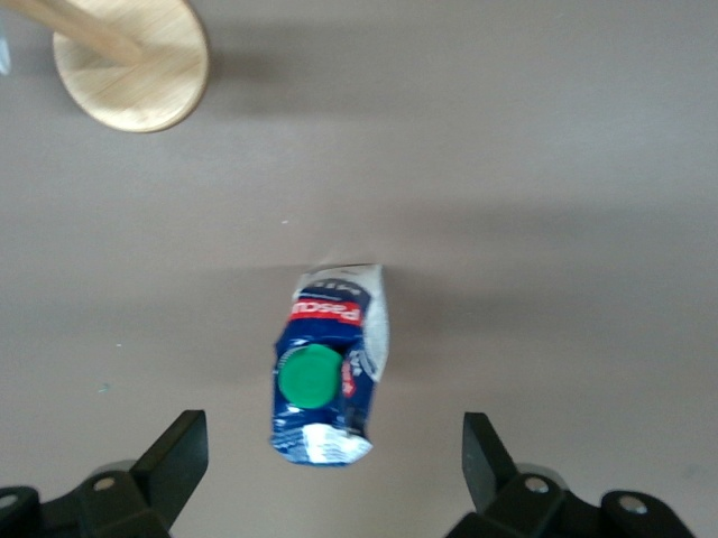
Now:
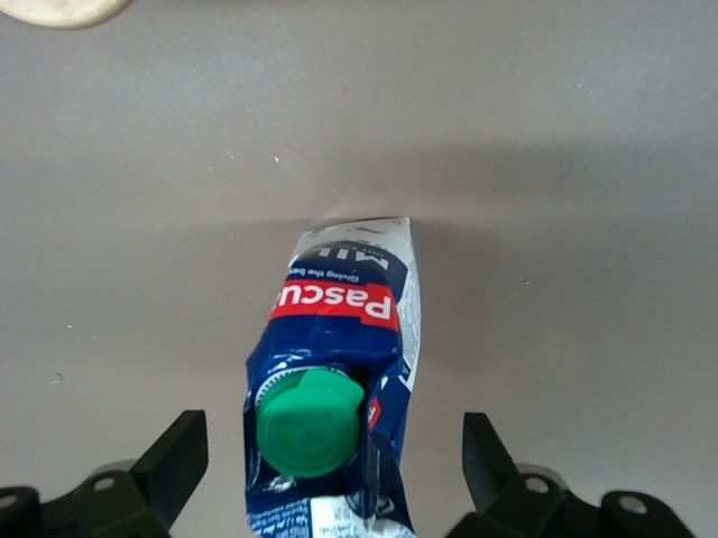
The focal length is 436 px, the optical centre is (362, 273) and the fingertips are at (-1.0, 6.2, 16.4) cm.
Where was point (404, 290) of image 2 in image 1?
[371, 312]
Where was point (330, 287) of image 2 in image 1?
[323, 303]
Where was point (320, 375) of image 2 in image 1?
[316, 348]
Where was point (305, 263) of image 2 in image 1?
[309, 290]
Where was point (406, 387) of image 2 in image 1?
[372, 377]
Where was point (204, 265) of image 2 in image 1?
[227, 297]
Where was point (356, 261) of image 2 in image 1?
[338, 290]
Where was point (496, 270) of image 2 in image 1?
[448, 304]
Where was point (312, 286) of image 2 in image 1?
[313, 302]
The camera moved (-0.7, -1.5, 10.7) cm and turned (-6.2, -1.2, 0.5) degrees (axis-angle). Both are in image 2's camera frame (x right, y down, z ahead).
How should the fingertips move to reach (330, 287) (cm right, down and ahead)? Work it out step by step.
Match in image 1: (323, 303)
Lens distortion: small
Corrected for the turn = (323, 303) rotated by (6.2, 1.2, -0.5) degrees = (332, 256)
Shift in y = 256 - 287 = -31 px
Pixels from centre = 256 - 273 = -17 px
Depth = (focal length * move down - pixels from centre * move ahead) / shift = (436 * (-1.5) - (-17) * 10.7) / (-31) = (-654 - (-181.9)) / (-31) = -472.1 / (-31) = 15.2 cm
Right of the camera = (x - centre x) * depth / focal length = (330 - 362) * 15.2 / 436 = -1.1 cm
Down from the camera = (y - centre y) * depth / focal length = (287 - 273) * 15.2 / 436 = 0.5 cm
From the fingertips = (right, down, depth) - fingertips = (-1.1, 0.5, 15.2) - (-1.0, 6.2, 16.4) = (-0.1, -5.7, -1.2) cm
Between the fingers? no
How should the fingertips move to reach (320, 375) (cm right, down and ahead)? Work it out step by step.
Match in image 1: (316, 348)
Lens distortion: small
Corrected for the turn = (316, 348) rotated by (6.2, 1.2, -0.5) degrees = (326, 300)
Shift in y = 300 - 375 = -75 px
Pixels from centre = 300 - 273 = 27 px
Depth = (focal length * move down - pixels from centre * move ahead) / shift = (436 * (-1.5) - 27 * 10.7) / (-75) = (-654 - 288.9) / (-75) = -942.9 / (-75) = 12.6 cm
Right of the camera = (x - centre x) * depth / focal length = (320 - 362) * 12.6 / 436 = -1.2 cm
Down from the camera = (y - centre y) * depth / focal length = (375 - 273) * 12.6 / 436 = 2.9 cm
From the fingertips = (right, down, depth) - fingertips = (-1.2, 2.9, 12.6) - (-1.0, 6.2, 16.4) = (-0.2, -3.3, -3.8) cm
Between the fingers? no
